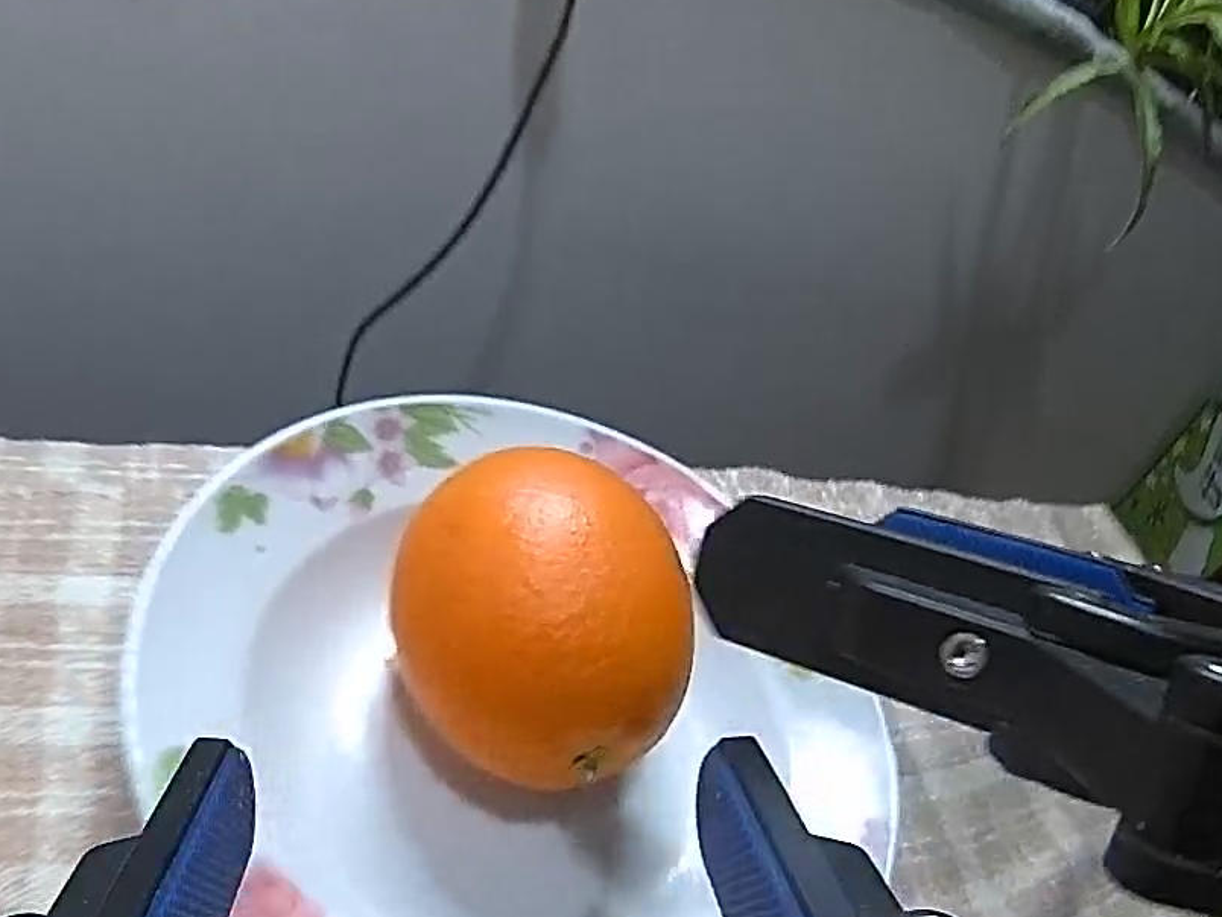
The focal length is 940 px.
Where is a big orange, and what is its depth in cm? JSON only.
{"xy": [541, 592], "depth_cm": 17.2}
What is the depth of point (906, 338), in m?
0.506
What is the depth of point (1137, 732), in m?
0.062
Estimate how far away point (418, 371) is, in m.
0.450
